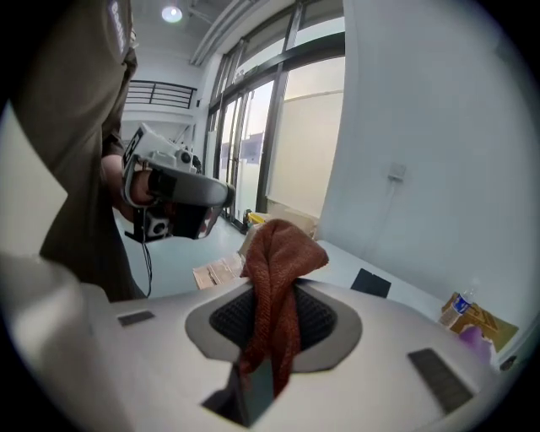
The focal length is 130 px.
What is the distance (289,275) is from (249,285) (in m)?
0.033

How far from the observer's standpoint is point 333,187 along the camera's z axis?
0.719 metres

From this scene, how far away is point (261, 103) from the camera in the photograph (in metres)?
1.438

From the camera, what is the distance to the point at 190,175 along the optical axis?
103 mm

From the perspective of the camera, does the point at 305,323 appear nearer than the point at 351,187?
Yes

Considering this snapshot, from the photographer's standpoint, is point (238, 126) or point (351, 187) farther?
point (238, 126)

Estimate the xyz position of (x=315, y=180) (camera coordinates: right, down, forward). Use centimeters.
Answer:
(40.7, -30.7, 113.0)

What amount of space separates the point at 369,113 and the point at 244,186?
1.716 meters

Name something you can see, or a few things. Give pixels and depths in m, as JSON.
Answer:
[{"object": "cloth", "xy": [278, 257], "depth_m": 0.103}, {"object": "phone", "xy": [371, 283], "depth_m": 0.315}]

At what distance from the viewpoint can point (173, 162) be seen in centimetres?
14.7

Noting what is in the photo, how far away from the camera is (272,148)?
1403 millimetres

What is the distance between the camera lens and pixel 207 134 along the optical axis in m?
2.684

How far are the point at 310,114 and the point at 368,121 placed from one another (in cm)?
71.5

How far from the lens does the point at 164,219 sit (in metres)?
0.139

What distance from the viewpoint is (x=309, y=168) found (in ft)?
3.788

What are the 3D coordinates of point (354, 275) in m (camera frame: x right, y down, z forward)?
(0.358, 0.268, 0.463)

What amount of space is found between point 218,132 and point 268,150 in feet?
5.154

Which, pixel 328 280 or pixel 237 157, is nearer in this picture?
pixel 328 280
